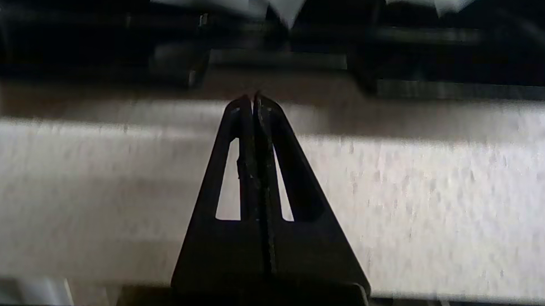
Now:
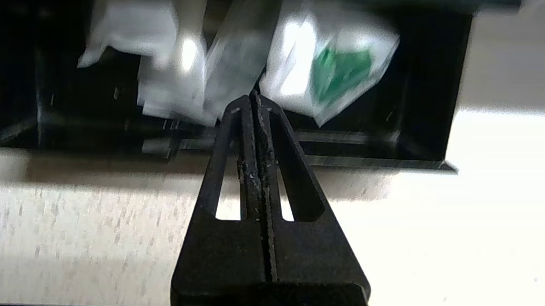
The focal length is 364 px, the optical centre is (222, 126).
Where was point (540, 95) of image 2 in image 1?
out of view
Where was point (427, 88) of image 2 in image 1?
out of view
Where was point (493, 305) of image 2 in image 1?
out of view
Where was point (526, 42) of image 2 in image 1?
out of view
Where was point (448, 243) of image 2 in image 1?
out of view
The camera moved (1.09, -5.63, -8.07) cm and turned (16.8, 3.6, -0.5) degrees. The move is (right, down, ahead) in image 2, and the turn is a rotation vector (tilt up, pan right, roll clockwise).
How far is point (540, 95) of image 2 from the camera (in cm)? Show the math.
Same point in image 1: out of view, so can't triangulate
Estimated depth ≈ 21.2 cm
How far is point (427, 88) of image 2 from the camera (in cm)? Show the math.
Same point in image 1: out of view, so can't triangulate
Estimated depth ≈ 17.8 cm
